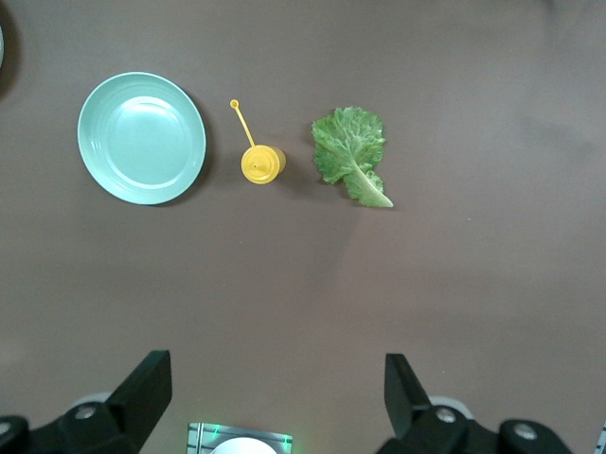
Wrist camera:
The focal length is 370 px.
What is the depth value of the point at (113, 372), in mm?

665 mm

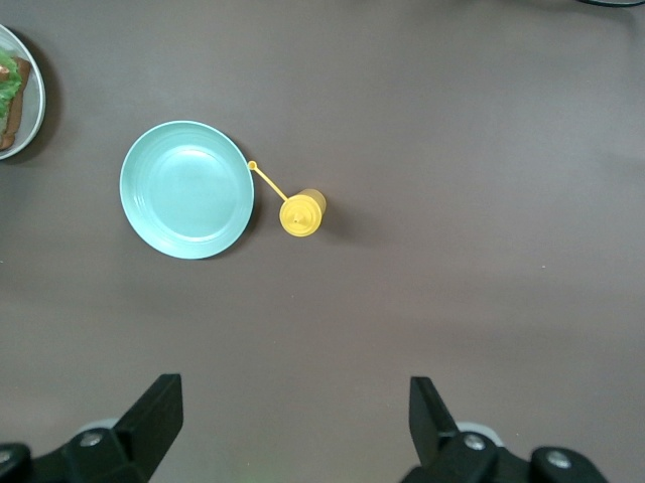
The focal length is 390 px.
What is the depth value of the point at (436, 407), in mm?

123 mm

